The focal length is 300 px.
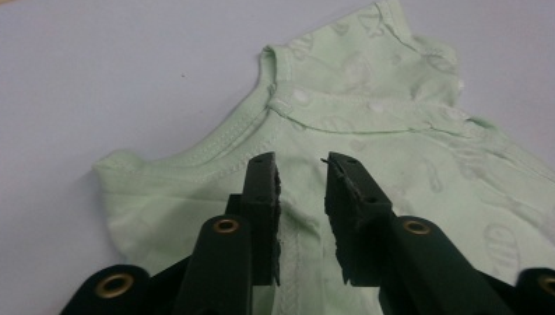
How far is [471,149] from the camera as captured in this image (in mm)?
170

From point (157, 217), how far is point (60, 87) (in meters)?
0.091

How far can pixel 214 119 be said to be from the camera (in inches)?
6.20

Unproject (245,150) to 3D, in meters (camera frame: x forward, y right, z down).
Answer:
(0.142, -0.015, -0.003)

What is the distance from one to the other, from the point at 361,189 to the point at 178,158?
3.51 inches

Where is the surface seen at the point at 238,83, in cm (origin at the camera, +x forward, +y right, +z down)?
(17.4, -2.2, -4.2)

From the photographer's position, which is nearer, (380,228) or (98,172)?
(380,228)

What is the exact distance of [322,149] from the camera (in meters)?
0.153

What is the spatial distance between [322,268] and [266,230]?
0.054m

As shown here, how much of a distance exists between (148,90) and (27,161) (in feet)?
0.206

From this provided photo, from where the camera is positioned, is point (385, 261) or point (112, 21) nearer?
point (385, 261)

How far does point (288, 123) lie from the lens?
0.505ft

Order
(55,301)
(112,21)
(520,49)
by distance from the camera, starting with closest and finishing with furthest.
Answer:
(55,301) → (112,21) → (520,49)

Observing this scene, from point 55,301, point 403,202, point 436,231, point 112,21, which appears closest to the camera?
point 436,231

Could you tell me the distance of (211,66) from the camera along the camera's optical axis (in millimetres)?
177

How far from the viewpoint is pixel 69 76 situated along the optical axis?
0.155m

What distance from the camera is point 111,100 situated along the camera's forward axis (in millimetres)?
152

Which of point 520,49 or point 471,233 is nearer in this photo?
point 471,233

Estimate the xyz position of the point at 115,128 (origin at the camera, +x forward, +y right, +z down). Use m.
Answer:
(0.145, -0.078, -0.014)

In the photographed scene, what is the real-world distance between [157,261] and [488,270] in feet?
0.472

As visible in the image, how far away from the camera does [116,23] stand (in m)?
0.181

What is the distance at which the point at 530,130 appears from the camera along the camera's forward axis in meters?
0.200

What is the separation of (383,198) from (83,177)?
0.402 feet
